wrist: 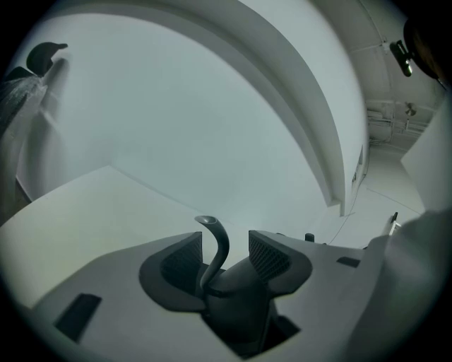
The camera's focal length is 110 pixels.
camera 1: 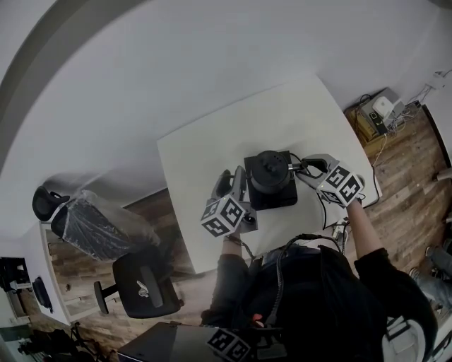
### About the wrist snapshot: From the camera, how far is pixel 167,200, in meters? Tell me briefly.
0.39 metres from the camera.

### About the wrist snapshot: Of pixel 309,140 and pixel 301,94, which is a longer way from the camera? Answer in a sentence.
That's pixel 309,140.

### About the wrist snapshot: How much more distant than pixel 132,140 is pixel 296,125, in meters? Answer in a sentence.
My estimate is 0.19 metres.

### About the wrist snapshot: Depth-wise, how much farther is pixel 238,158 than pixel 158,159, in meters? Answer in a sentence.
It's 0.09 metres deeper.

